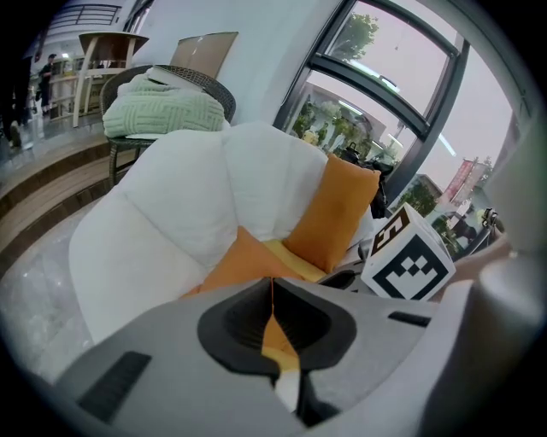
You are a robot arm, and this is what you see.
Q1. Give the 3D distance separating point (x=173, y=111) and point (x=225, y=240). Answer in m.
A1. 0.374 m

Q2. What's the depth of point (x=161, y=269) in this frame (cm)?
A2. 17.0 cm

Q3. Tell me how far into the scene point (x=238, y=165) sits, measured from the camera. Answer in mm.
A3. 329 mm

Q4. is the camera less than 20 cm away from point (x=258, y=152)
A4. no

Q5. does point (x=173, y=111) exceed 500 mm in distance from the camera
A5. no

